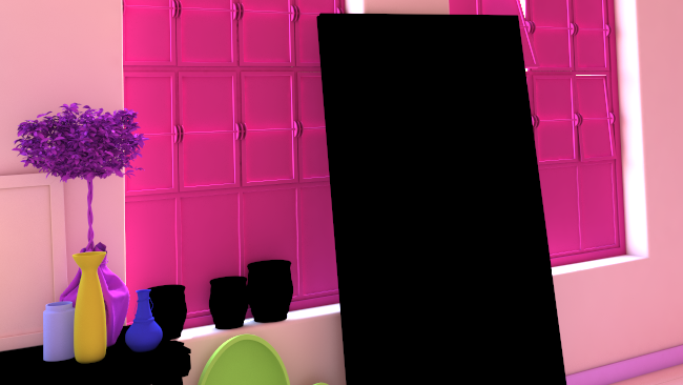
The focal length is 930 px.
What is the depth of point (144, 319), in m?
3.46
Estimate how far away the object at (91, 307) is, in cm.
339.7
